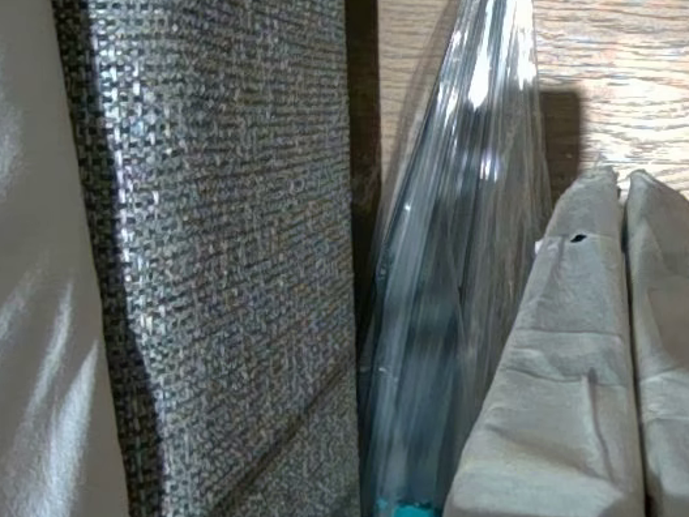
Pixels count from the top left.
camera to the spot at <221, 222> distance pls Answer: about 284 millimeters
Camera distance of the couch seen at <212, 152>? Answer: about 276 millimeters
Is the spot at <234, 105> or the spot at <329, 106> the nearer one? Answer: the spot at <234, 105>
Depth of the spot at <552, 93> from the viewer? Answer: about 509 millimeters
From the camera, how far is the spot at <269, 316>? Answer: about 328 millimeters
